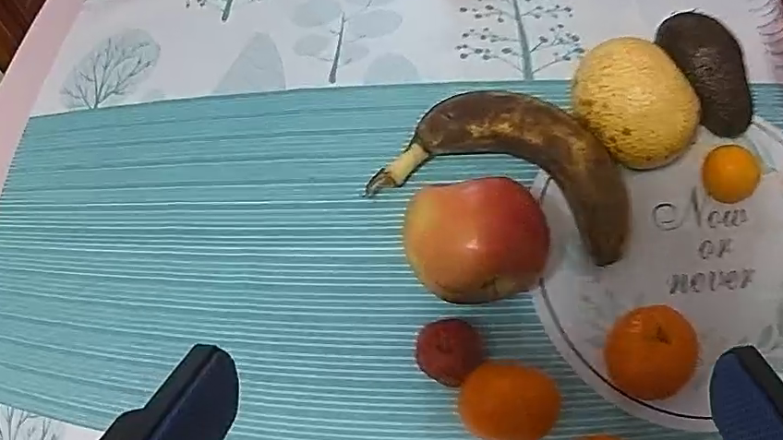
What gripper opening do I need for the apple at [473, 237]? Answer: 6.7cm.
Do you think the apple at [473, 237] or the brown banana at [478, 121] is closer to the camera? Answer: The apple.
